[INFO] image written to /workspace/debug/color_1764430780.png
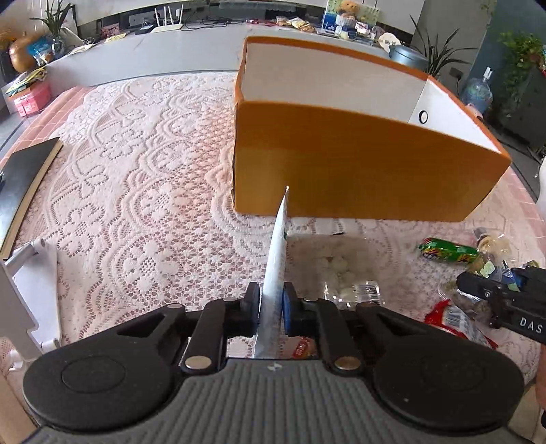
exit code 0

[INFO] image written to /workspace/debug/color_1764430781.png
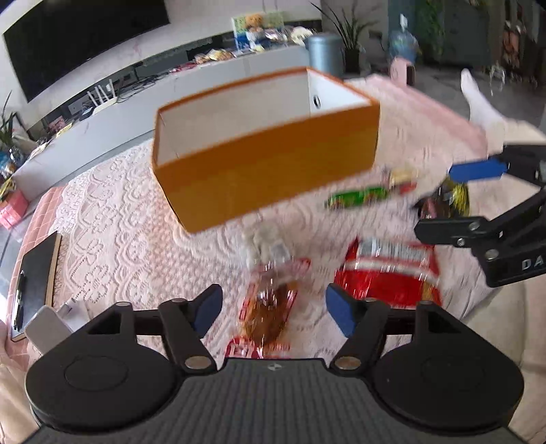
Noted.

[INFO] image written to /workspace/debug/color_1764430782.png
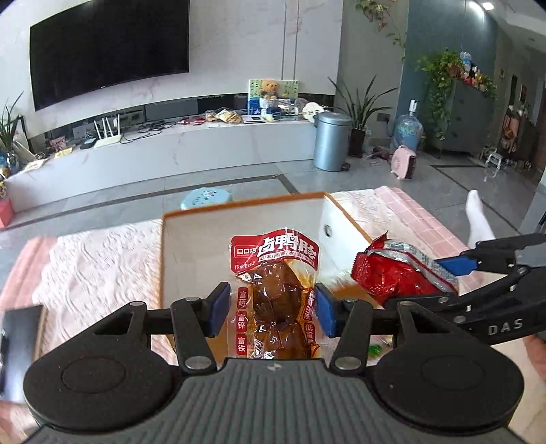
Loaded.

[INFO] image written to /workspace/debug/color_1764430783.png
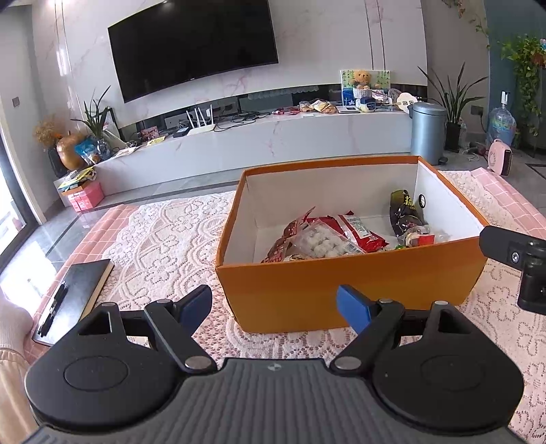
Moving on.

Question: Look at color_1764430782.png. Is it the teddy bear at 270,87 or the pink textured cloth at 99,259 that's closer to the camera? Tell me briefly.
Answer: It looks like the pink textured cloth is nearer.

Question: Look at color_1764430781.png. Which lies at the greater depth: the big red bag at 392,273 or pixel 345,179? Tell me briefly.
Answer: Pixel 345,179, by depth.

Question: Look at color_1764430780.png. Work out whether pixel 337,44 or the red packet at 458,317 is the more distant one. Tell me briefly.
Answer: I think pixel 337,44.

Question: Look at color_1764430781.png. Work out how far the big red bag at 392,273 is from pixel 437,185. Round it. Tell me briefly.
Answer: About 8 inches, straight-line.

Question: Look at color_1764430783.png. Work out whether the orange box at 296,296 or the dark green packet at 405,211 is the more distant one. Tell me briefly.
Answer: The dark green packet is further.

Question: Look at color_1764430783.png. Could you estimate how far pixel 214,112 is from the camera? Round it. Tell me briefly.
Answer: Looks like 67 inches.

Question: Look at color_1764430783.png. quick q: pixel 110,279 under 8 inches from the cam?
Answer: No

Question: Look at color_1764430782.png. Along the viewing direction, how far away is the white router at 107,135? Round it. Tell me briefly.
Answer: I'd say 56 inches.

